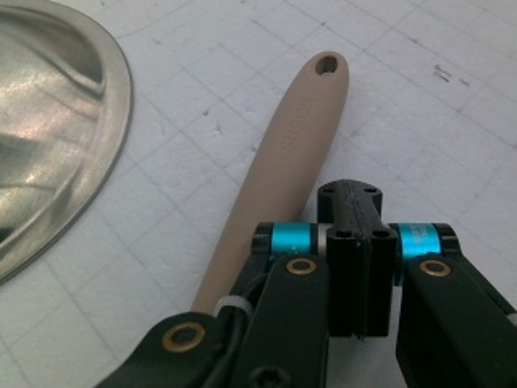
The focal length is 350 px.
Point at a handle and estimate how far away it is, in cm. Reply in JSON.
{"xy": [302, 125], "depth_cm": 10.3}
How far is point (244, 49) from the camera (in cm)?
14.8
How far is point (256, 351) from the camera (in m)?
0.048
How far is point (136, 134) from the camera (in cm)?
12.9
